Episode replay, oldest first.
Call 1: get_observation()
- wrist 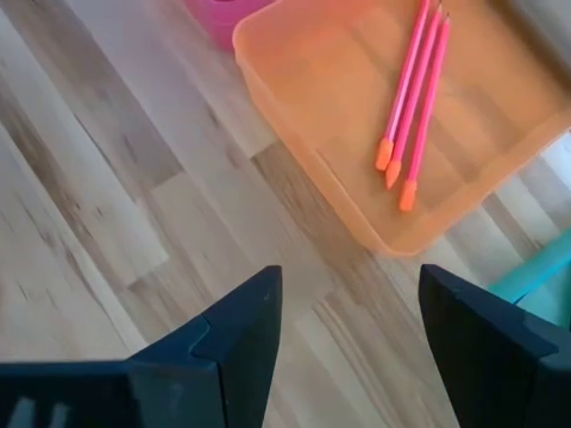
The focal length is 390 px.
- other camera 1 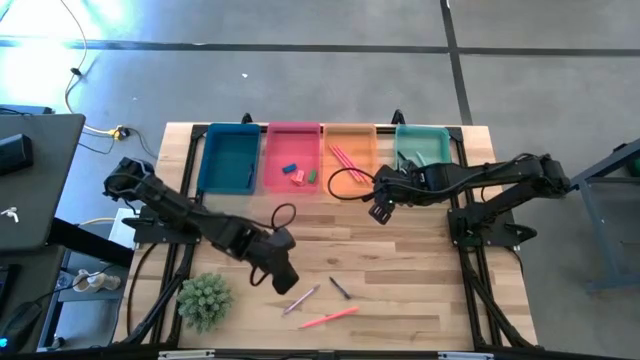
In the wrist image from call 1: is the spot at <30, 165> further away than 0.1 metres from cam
Yes

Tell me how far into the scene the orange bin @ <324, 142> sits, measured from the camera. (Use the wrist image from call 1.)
Approx. 0.310 metres

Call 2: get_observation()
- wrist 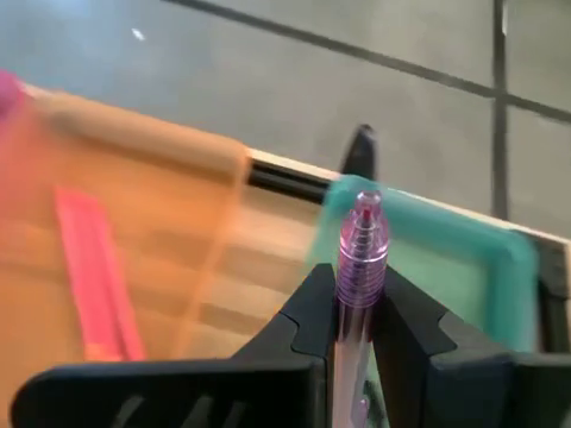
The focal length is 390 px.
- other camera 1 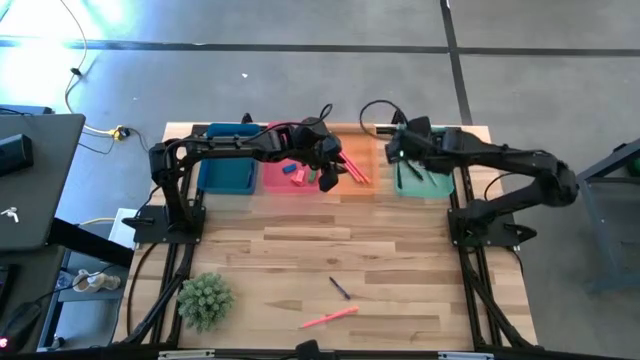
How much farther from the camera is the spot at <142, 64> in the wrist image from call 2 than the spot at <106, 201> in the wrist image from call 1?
1.290 metres

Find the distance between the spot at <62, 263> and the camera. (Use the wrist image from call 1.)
Approx. 0.279 metres

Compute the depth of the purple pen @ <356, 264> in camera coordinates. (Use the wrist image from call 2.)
Approx. 0.081 metres

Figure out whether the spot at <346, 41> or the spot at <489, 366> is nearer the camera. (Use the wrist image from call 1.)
The spot at <489, 366>

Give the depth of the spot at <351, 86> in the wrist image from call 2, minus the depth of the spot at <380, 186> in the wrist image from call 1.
1.360 metres

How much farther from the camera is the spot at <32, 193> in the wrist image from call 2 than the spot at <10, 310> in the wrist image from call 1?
0.091 metres

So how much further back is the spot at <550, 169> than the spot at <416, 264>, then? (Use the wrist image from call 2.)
Approx. 1.191 metres

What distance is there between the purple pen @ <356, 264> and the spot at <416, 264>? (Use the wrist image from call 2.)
Approx. 0.316 metres

